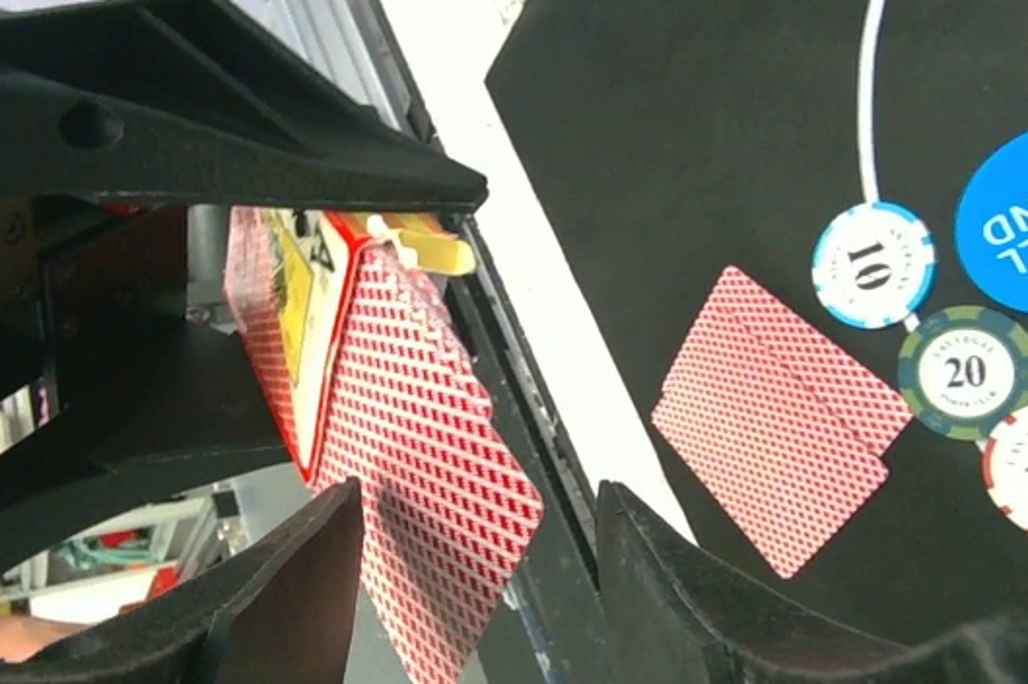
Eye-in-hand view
Q1. The chip at pixel (970, 364): how wide? Roughly is fine.
A1. My estimate is 4 cm.

Q2. What distance is there between the chip at pixel (970, 364) and the red-backed card at pixel (762, 442)? Roughly is fine.
A2. ~8 cm

Q3. I'm curious how long the red-backed card at pixel (762, 442) is. Roughly is fine.
A3. It's about 9 cm long.

